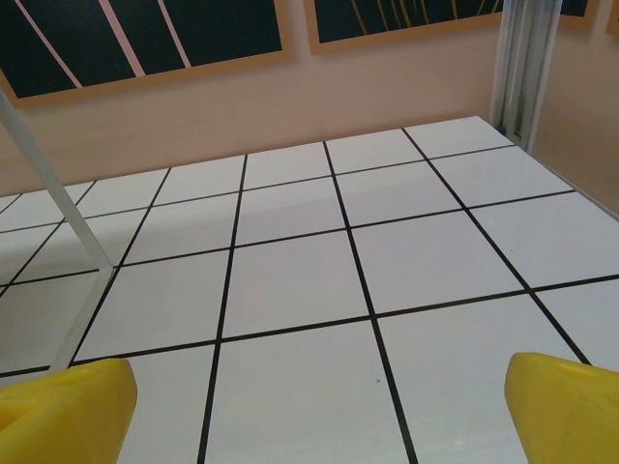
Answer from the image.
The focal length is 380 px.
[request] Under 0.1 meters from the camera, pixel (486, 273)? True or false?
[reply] false
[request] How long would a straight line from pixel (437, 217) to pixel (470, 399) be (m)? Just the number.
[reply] 0.164
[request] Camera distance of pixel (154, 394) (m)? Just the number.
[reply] 0.219
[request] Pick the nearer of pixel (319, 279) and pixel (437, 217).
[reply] pixel (319, 279)
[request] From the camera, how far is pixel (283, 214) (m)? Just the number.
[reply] 0.357
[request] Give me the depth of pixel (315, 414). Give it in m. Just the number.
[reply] 0.196
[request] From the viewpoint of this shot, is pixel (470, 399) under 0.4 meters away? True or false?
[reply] true
